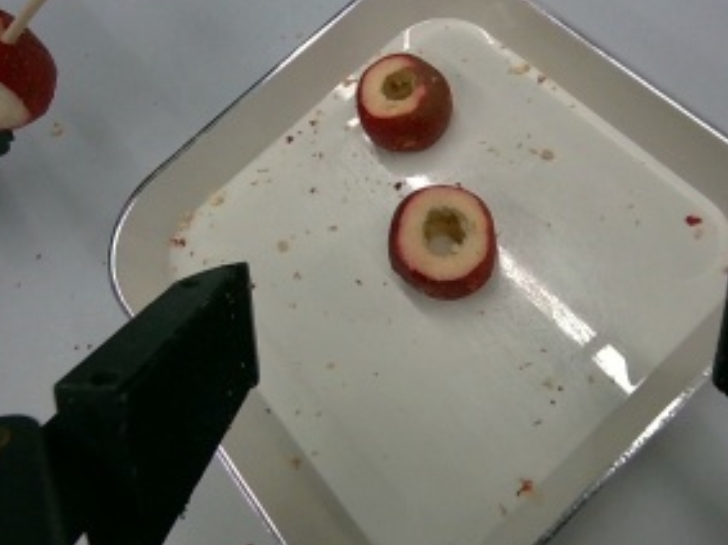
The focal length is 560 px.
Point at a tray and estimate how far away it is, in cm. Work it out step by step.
Location: (443, 417)
Opposite edges: (231, 471), (636, 76)
Span in pixels = √((636 − 231)² + (471 − 76)²) = 566 px
True span ≈ 15.1 cm
Distance = focal length × true span / span in pixels = 560 × 15.1 / 566 = 14.9 cm
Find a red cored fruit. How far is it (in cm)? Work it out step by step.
Location: (443, 253)
Opposite edges: (442, 186), (442, 296)
Span in pixels = 296 − 186 = 110 px
True span ≈ 2.9 cm
Distance = focal length × true span / span in pixels = 560 × 2.9 / 110 = 14.8 cm
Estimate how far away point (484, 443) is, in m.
0.145
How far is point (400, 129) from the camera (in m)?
0.163
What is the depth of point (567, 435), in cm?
14.2
